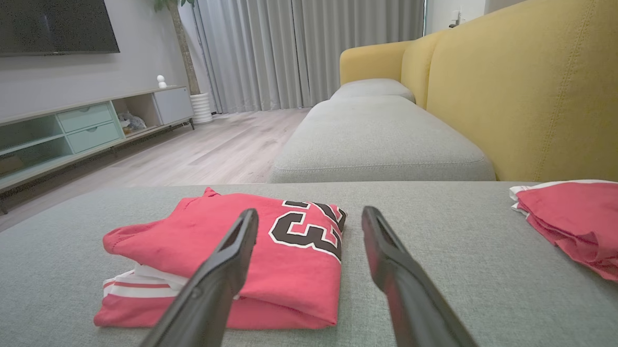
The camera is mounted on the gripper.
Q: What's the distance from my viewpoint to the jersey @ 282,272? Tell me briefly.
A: About 0.20 m from the camera.
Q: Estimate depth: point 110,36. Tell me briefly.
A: Its depth is about 2.29 m.
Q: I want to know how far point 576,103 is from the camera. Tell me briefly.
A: Depth: 0.44 m.
